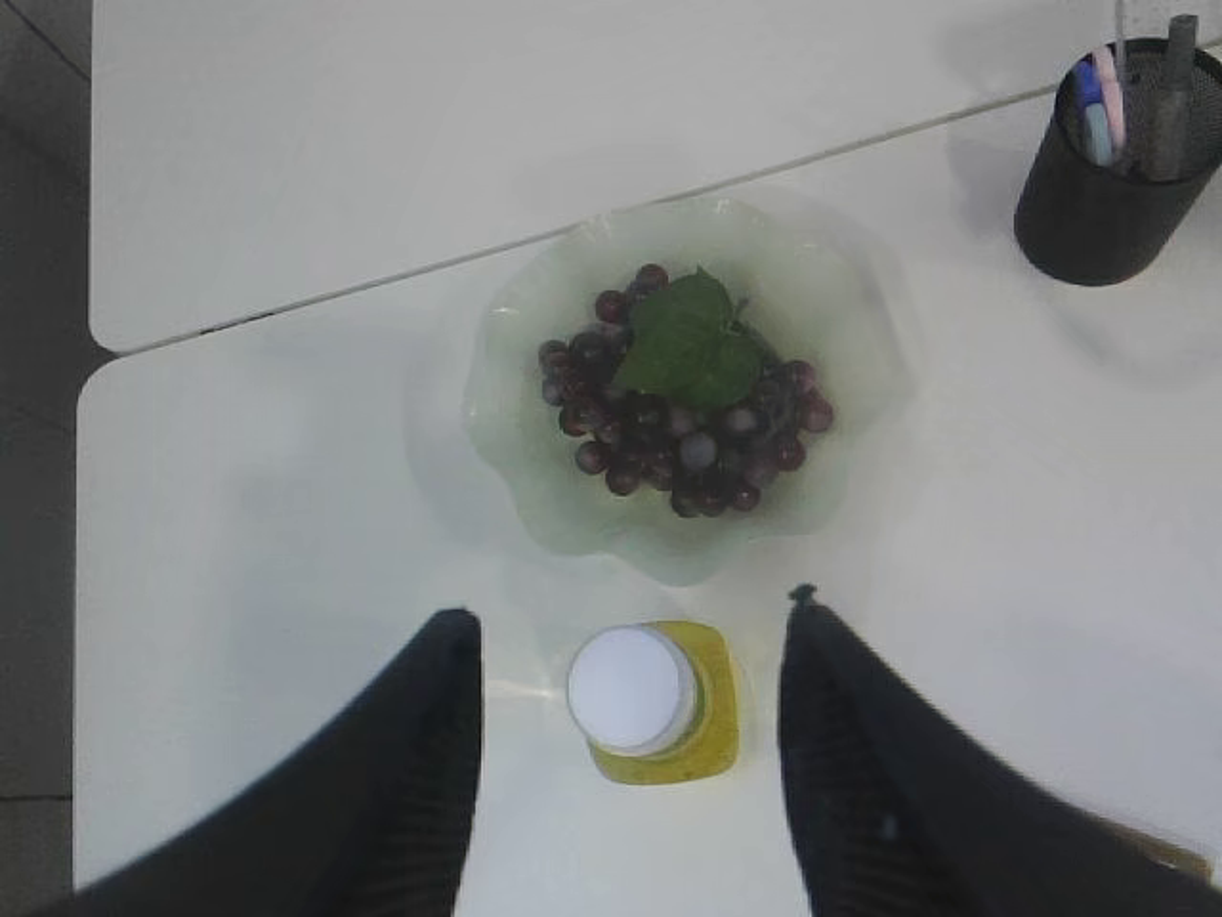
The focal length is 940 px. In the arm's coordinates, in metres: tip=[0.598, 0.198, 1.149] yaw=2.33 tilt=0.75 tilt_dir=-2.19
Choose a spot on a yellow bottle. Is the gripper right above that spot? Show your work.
Yellow bottle: pixel (652, 686)
Going straight down, the gripper lands at: (741, 750)
Offset right in the image ≈ -0.024 m
Offset up in the image ≈ 0.017 m
Image right, in the arm's axes = (cos(yaw), sin(yaw)) = (cos(2.33), sin(2.33)) = (-0.688, 0.725)
Image up, in the arm's axes = (-sin(yaw), cos(yaw)) = (-0.725, -0.688)
Move = offset right × image right + offset up × image up = -0.024 × (-0.688, 0.725) + 0.017 × (-0.725, -0.688) = (0.004, -0.029) m
Target = tip + move = (0.598, 0.198) + (0.004, -0.029) = (0.602, 0.169) m
Distance to move = √(0.004² + (-0.029)²) = 0.029 m
Lined up (within 0.02 m)? 0.029 ≥ 0.02, so no
